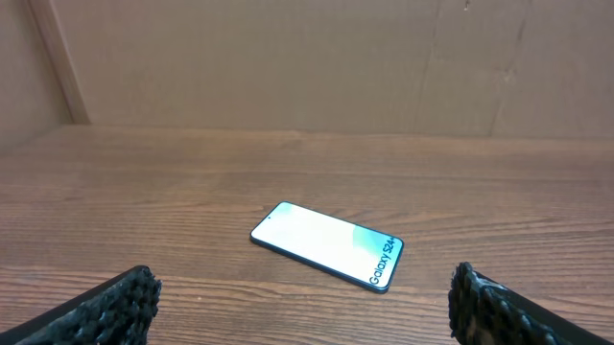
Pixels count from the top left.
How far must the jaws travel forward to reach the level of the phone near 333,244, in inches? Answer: It's 7.8 inches.
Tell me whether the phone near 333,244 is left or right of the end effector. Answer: Looks like right.
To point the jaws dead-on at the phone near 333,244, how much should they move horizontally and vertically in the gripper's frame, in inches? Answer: It's 1.1 inches right and 5.7 inches down in the gripper's frame.
